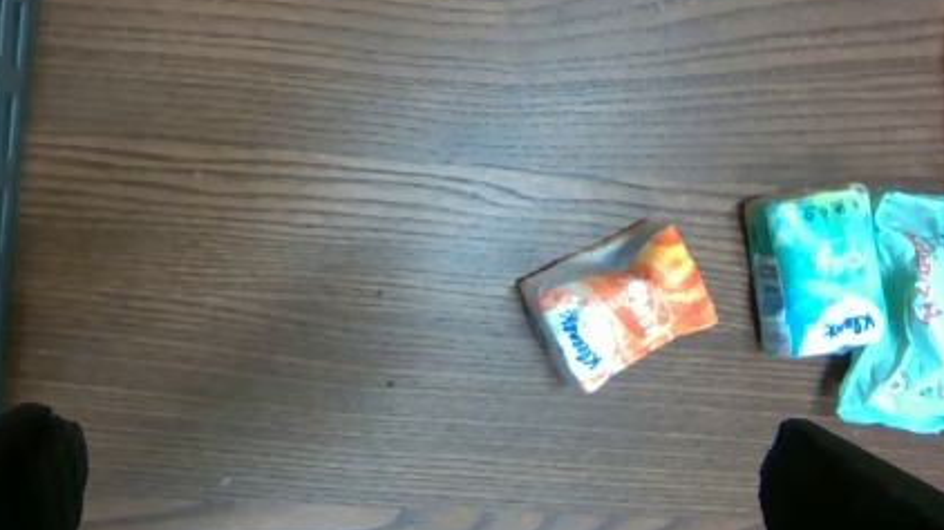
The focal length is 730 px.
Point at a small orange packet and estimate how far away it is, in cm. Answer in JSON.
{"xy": [620, 298], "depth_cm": 31.6}
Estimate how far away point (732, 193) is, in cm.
35.9
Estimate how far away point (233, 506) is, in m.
0.330
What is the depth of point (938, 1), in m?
0.374
